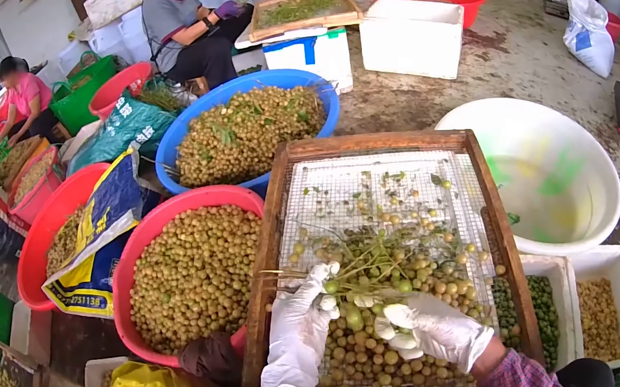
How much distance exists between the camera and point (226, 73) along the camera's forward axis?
119.5cm

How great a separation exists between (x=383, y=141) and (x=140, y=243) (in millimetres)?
650

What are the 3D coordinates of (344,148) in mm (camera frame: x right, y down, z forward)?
(71, -95, 684)

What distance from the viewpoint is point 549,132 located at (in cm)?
75.6

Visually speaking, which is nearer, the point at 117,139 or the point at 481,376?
the point at 481,376

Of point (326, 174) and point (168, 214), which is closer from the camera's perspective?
point (326, 174)

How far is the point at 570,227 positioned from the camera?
651 mm

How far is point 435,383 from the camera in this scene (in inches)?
14.72

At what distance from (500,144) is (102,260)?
1.226 meters

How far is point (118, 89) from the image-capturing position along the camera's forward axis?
1309 millimetres

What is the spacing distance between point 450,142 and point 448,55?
68.2cm

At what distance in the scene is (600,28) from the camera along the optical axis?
2.683 feet

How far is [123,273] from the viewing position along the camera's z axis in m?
0.710

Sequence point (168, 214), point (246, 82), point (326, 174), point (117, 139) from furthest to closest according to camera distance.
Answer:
point (117, 139) → point (246, 82) → point (168, 214) → point (326, 174)

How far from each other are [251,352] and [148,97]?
117.6cm

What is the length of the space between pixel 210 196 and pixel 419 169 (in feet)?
1.622

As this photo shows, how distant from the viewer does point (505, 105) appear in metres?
0.853

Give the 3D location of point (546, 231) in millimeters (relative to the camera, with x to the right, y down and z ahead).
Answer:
(627, 97, 707)

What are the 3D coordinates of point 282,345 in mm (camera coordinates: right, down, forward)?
(-32, 152, 307)

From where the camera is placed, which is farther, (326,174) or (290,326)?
(326,174)

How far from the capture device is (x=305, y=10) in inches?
46.51

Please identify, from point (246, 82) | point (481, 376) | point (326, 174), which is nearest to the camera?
point (481, 376)

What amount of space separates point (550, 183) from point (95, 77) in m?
2.513
